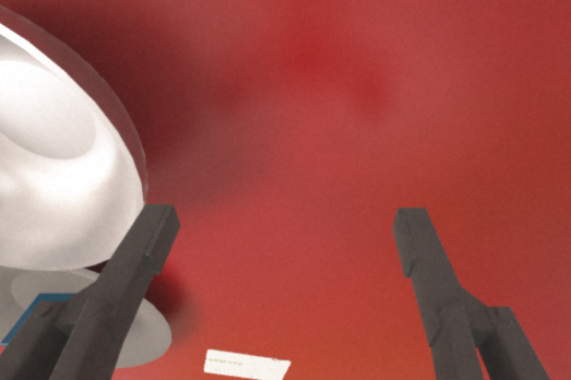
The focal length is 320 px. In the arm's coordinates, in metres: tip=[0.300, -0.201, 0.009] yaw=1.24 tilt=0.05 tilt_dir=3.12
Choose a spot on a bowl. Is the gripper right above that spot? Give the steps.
Bowl: pixel (18, 141)
Spot straight below the gripper: (294, 149)
Offset right in the picture ≈ -0.152 m
Offset up in the picture ≈ 0.004 m
Picture right, in the arm's axes = (cos(yaw), sin(yaw)) = (cos(1.24), sin(1.24)) = (0.325, 0.946)
Picture up, in the arm's axes = (-sin(yaw), cos(yaw)) = (-0.946, 0.325)
Move = offset right · picture right + offset up · picture up = -0.152 · (0.325, 0.946) + 0.004 · (-0.946, 0.325) = (-0.053, -0.142) m
Target = tip + move = (0.300, -0.201) + (-0.053, -0.142) = (0.247, -0.343) m
Length of the move = √((-0.053)² + (-0.142)²) = 0.152 m
Lined up (within 0.02 m)? 0.152 ≥ 0.02, so no
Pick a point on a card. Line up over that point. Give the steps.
Card: pixel (246, 366)
Spot straight below the gripper: (294, 149)
Offset right in the picture ≈ -0.056 m
Offset up in the picture ≈ -0.277 m
Picture right, in the arm's axes = (cos(yaw), sin(yaw)) = (cos(1.24), sin(1.24)) = (0.325, 0.946)
Picture up, in the arm's axes = (-sin(yaw), cos(yaw)) = (-0.946, 0.325)
Move = offset right · picture right + offset up · picture up = -0.056 · (0.325, 0.946) + (-0.277) · (-0.946, 0.325) = (0.244, -0.143) m
Target = tip + move = (0.300, -0.201) + (0.244, -0.143) = (0.544, -0.344) m
Length of the move = √(0.244² + (-0.143)²) = 0.283 m
Already lined up (within 0.02 m)? 0.283 ≥ 0.02, so no
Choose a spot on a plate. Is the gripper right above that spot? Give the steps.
Plate: pixel (13, 291)
Spot straight below the gripper: (294, 149)
Offset right in the picture ≈ -0.231 m
Offset up in the picture ≈ -0.142 m
Picture right, in the arm's axes = (cos(yaw), sin(yaw)) = (cos(1.24), sin(1.24)) = (0.325, 0.946)
Picture up, in the arm's axes = (-sin(yaw), cos(yaw)) = (-0.946, 0.325)
Move = offset right · picture right + offset up · picture up = -0.231 · (0.325, 0.946) + (-0.142) · (-0.946, 0.325) = (0.059, -0.265) m
Target = tip + move = (0.300, -0.201) + (0.059, -0.265) = (0.359, -0.466) m
Length of the move = √(0.059² + (-0.265)²) = 0.271 m
Lined up (within 0.02 m)? 0.271 ≥ 0.02, so no
